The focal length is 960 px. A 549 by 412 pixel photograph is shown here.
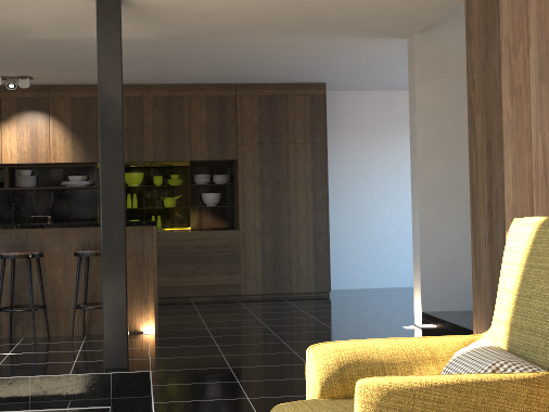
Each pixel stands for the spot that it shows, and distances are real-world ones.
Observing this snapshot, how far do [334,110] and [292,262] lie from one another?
232 centimetres

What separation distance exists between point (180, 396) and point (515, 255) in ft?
10.4

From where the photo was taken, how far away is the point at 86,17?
7654mm

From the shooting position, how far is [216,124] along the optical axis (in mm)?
11943

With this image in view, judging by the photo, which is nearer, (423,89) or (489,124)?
(489,124)

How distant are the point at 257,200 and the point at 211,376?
220 inches

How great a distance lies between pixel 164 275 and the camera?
11.8 meters

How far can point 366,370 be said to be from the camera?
10.8 feet

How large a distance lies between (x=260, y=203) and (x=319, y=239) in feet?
2.85

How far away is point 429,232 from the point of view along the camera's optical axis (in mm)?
8829

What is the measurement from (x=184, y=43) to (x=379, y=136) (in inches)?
187

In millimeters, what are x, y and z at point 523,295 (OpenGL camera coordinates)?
(795, -286, -3092)

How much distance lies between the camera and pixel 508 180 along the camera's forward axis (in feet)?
13.2

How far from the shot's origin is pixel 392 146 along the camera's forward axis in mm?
13159

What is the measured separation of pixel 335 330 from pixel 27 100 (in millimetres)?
5122

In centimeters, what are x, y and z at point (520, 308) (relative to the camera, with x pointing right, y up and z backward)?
(78, -33, -309)

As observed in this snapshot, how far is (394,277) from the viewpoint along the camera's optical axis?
13.2 metres

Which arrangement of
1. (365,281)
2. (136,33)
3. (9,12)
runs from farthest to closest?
(365,281) > (136,33) > (9,12)

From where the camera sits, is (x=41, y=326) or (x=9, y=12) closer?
(x=9, y=12)

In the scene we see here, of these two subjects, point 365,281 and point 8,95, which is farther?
point 365,281

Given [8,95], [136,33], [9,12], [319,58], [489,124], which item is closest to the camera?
[489,124]

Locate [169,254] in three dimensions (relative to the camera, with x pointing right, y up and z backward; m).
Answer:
(-1.29, -0.59, -11.85)

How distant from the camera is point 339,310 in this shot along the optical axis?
34.3 feet
